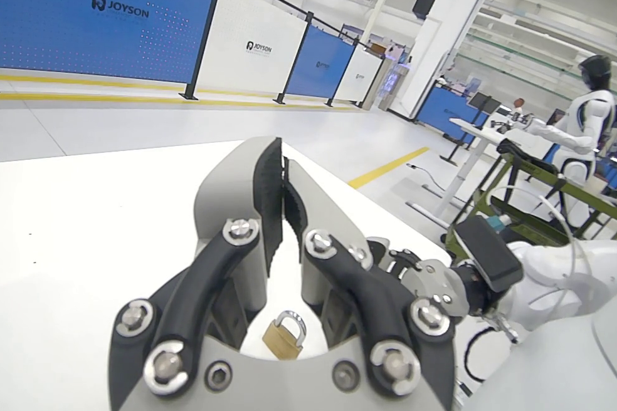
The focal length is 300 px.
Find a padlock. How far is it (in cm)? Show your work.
Pixel: (284, 336)
Edges: (273, 320), (301, 350)
Apparent span = sqrt((301 - 273)^2 + (350 - 320)^2) = 41 px
True span ≈ 4.4 cm
Distance = focal length * true span / apparent span = 300 * 4.4 / 41 = 32.2 cm
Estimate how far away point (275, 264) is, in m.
0.471
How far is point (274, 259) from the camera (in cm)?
48.1
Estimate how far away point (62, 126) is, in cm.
160.9
